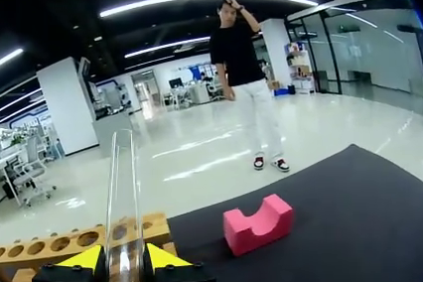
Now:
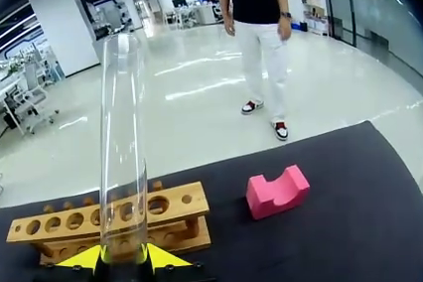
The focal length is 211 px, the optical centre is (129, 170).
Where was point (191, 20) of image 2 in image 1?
[186, 100]
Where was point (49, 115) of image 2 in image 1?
[46, 190]
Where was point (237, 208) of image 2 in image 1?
[217, 248]
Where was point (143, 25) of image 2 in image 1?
[142, 107]
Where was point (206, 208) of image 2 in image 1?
[166, 229]
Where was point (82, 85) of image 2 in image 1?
[81, 165]
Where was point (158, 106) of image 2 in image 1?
[153, 186]
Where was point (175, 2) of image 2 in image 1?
[171, 83]
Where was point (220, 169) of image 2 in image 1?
[198, 216]
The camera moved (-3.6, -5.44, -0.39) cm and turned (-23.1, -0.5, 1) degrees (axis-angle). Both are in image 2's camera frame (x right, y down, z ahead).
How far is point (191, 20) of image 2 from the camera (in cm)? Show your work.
In image 1: (186, 100)
Lens distortion: too large to triangulate
Depth ≈ 467.5 cm
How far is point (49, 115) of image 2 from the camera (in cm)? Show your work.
In image 1: (46, 190)
Lens distortion: too large to triangulate
Depth ≈ 298.7 cm
